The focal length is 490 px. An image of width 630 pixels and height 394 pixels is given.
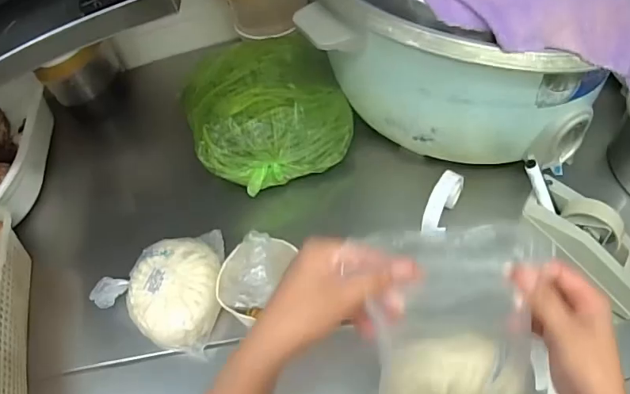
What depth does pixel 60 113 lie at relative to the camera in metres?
0.851

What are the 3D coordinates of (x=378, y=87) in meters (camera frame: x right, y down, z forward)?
(0.076, -0.140, 0.602)

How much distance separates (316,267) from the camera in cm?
35.1

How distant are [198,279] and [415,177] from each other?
33.7 cm

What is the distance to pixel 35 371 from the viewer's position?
597mm

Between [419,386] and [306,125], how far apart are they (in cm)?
38.2

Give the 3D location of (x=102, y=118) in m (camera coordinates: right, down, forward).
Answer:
(-0.393, -0.167, 0.855)

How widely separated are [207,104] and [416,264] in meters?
0.422

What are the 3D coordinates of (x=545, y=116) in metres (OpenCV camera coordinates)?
(0.276, -0.112, 0.550)

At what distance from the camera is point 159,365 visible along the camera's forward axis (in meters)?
0.576

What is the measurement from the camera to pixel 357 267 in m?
0.352

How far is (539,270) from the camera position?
0.318 m

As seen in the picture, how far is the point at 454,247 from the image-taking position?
33.7cm

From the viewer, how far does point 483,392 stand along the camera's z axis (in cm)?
35.8

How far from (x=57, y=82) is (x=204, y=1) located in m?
0.294

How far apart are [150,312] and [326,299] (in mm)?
318

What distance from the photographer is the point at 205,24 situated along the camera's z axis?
0.867m
